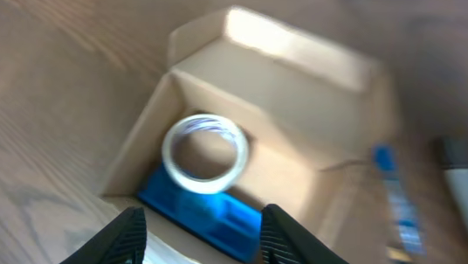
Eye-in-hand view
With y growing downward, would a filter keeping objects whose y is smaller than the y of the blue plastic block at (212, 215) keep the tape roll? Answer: yes
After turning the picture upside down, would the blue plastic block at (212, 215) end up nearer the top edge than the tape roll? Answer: yes
